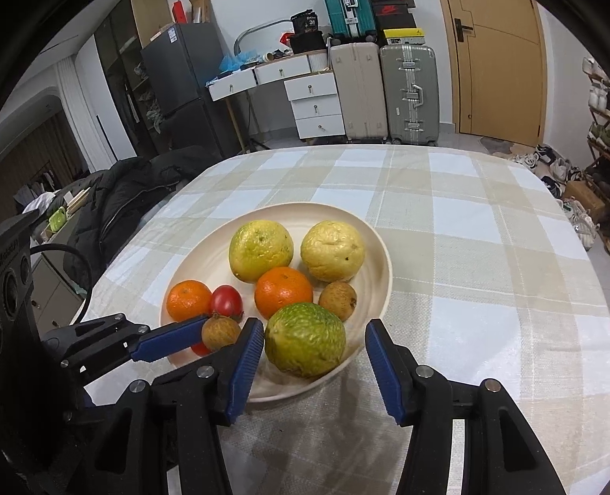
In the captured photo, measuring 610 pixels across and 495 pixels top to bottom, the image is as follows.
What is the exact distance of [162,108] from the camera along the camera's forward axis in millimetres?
1899

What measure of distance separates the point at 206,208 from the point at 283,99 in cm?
230.6

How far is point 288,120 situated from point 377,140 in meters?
1.054

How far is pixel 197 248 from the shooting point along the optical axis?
260 mm

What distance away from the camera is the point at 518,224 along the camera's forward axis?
21.5 cm

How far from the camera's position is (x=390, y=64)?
1.335 m

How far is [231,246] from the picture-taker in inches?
8.19

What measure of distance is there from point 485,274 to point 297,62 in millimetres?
2056

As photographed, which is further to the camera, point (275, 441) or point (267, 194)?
point (267, 194)

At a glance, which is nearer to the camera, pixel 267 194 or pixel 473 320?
pixel 473 320

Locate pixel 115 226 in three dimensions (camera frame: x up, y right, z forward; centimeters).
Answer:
(8.3, -61.0, 60.0)

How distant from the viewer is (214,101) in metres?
1.903

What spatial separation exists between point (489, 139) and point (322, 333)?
8.428 feet

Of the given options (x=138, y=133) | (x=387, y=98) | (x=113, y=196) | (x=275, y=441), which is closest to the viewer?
(x=275, y=441)

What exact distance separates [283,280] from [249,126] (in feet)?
9.189

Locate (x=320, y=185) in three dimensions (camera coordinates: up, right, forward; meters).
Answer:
(0.096, 0.024, 0.362)

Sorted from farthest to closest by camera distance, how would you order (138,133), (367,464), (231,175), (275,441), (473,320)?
(138,133)
(231,175)
(473,320)
(275,441)
(367,464)

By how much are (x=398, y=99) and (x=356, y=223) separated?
1.845 metres

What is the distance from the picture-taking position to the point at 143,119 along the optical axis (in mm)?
2083

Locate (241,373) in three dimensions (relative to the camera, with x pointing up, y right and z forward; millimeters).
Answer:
(-44, -23, 76)

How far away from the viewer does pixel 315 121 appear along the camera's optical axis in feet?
6.242

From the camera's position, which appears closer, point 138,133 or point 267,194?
point 267,194

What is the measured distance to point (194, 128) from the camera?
201.9 cm
